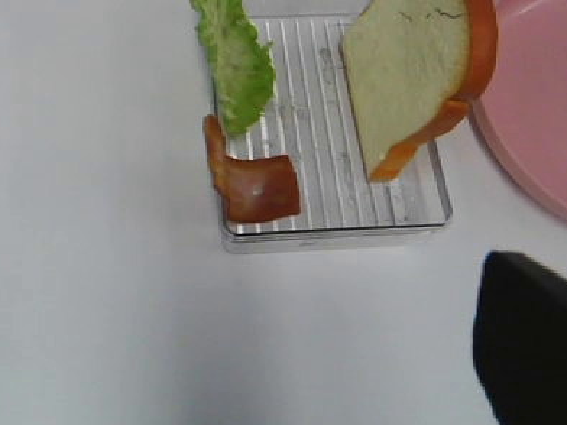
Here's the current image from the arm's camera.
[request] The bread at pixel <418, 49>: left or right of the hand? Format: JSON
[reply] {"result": "right"}
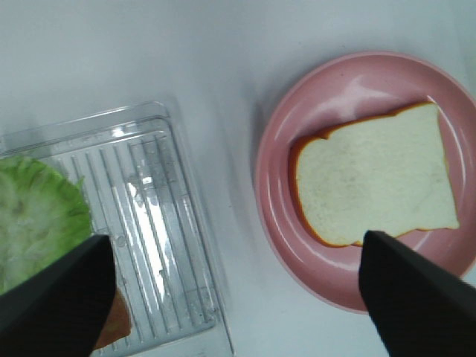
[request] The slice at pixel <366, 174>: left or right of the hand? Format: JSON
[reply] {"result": "right"}
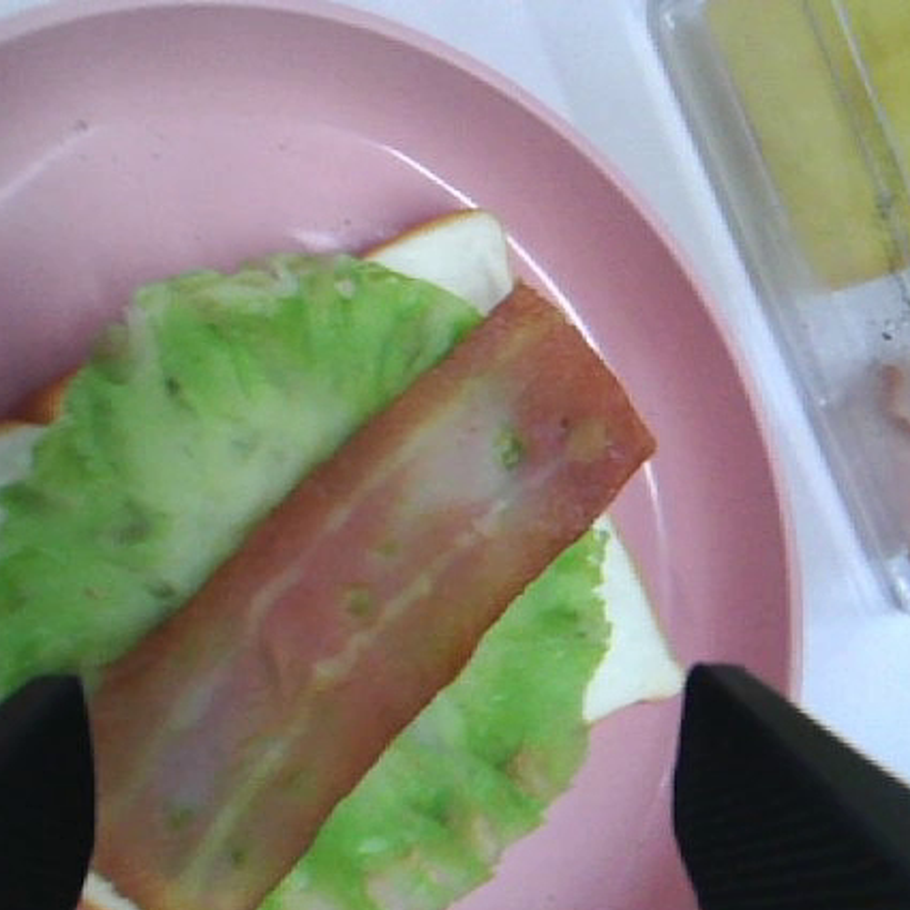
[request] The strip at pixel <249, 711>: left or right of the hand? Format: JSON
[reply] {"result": "left"}
